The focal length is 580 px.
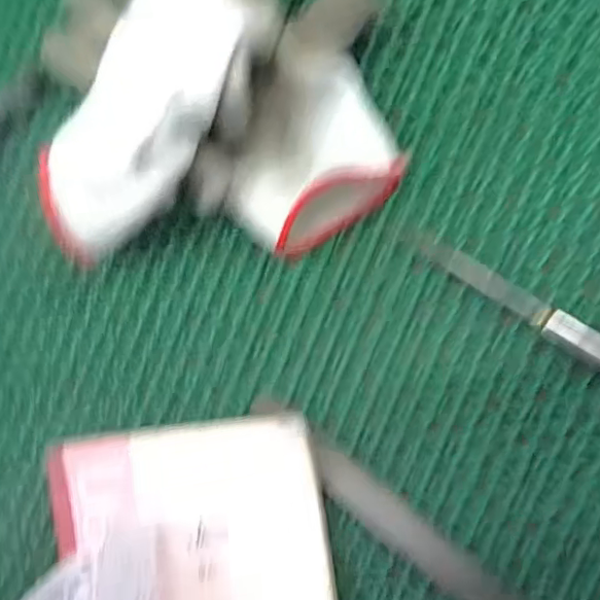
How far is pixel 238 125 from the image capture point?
286 millimetres

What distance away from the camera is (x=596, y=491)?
275 millimetres

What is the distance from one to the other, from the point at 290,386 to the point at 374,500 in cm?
7.4

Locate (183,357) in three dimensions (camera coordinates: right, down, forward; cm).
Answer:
(-6.4, 3.3, 32.2)

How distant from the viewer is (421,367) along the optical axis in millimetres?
298

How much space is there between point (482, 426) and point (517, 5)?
0.691 feet

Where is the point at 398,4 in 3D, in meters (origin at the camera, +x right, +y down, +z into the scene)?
(0.051, -0.150, 0.322)

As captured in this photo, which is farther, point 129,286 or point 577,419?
point 129,286

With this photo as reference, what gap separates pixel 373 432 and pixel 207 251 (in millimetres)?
133

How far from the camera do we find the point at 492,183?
0.302 m

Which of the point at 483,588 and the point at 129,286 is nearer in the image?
the point at 483,588

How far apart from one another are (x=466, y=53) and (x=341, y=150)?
8.4cm

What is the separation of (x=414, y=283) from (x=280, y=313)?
0.072 meters

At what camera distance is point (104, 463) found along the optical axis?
315mm

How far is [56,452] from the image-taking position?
0.319 metres

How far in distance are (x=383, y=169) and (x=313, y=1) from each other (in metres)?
0.089

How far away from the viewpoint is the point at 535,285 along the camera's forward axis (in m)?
0.289

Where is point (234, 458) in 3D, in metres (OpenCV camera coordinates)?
(-0.035, 0.085, 0.301)

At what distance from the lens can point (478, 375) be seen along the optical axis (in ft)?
0.956

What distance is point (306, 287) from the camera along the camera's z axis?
1.031 ft
